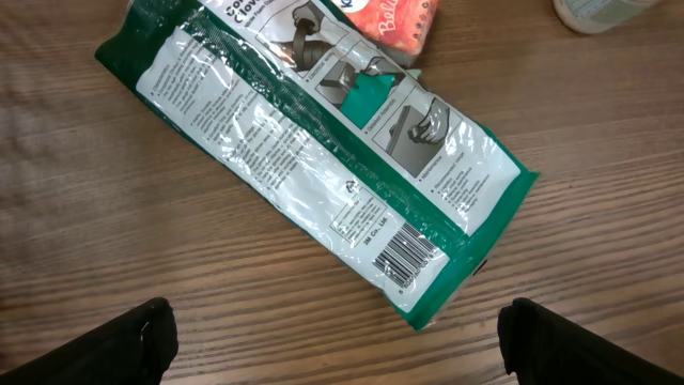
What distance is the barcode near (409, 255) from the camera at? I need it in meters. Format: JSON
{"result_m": 0.231}
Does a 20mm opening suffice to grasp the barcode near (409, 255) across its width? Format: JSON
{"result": false}
